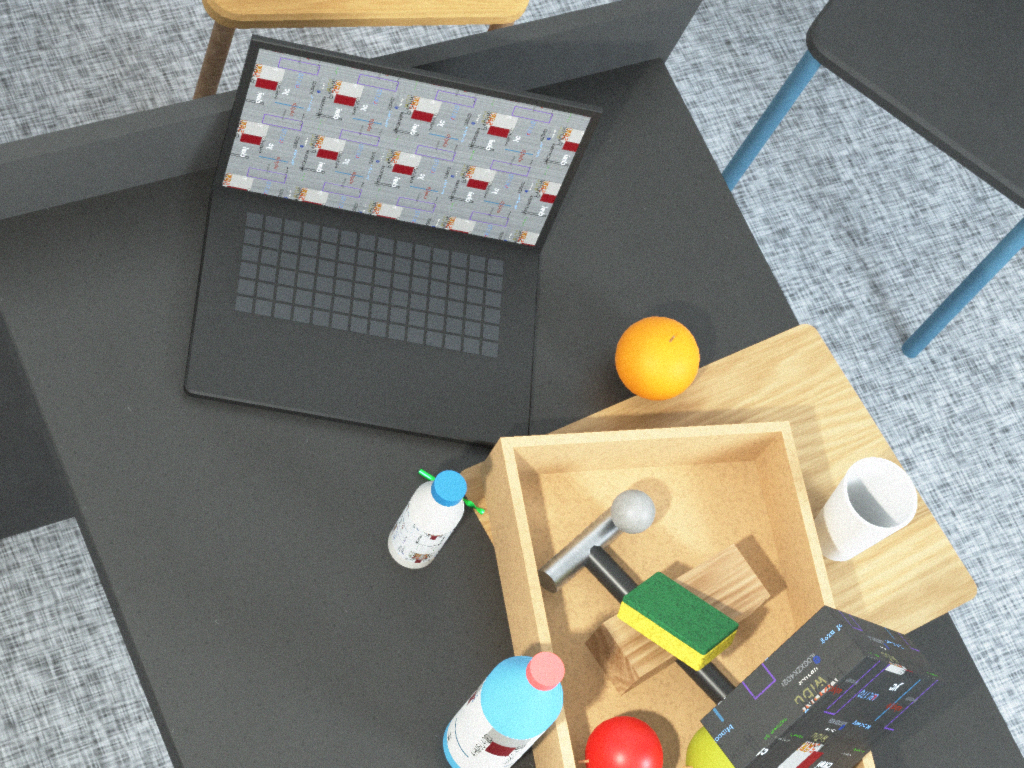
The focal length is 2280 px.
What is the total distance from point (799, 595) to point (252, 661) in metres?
0.538

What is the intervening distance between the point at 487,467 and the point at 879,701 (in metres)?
0.440

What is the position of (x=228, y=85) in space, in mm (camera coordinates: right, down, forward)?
(-420, -443, 3389)

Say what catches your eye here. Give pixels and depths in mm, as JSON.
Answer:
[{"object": "cup", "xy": [873, 506], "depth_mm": 2270}, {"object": "sponge", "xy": [677, 620], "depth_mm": 2097}]

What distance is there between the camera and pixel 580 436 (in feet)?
7.143

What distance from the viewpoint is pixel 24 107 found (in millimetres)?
3277

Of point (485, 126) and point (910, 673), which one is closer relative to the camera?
point (910, 673)

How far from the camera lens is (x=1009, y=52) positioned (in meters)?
3.223

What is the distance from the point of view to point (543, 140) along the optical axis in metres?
2.204

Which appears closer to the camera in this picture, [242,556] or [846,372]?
[242,556]

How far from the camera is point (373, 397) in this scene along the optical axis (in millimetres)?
2206

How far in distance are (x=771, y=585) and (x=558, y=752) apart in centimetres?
32.6

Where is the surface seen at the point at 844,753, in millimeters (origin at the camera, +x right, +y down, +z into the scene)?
(300, 333, 2061)

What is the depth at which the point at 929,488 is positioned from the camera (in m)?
3.422

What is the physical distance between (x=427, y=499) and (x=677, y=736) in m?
0.339

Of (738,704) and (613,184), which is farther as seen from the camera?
(613,184)

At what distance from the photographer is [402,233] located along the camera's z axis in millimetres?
2295

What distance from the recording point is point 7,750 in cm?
287.2
